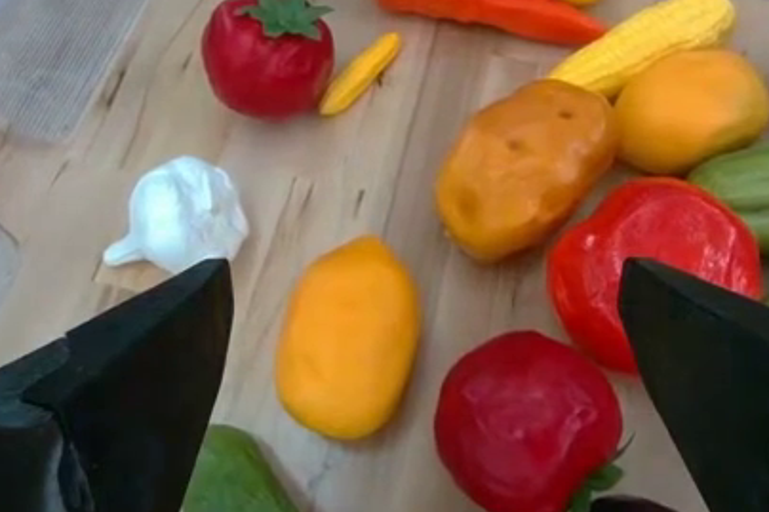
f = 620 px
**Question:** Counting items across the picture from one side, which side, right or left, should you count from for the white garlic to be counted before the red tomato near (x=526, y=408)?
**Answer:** Left.

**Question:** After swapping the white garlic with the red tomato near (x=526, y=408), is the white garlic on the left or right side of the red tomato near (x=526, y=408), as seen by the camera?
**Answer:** Right.

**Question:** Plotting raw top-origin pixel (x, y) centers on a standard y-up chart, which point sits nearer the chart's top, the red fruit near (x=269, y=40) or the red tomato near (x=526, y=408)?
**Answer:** The red tomato.

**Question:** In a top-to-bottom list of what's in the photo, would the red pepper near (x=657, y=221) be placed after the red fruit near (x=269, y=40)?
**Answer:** Yes.

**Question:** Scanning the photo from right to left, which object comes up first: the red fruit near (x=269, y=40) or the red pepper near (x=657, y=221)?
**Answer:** The red pepper.

